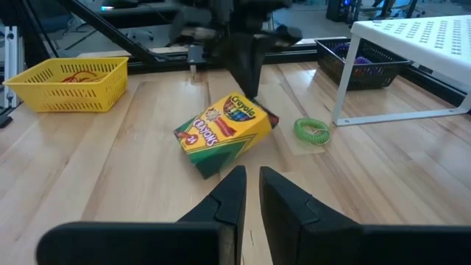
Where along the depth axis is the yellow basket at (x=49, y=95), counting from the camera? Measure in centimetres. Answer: 36.2 cm or so.
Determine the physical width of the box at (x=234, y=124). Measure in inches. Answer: Somewhere near 3.9 in.
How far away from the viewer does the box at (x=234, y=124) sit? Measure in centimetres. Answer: Looks like 27.0 cm.
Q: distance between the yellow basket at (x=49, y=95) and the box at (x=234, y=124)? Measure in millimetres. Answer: roughly 301 mm
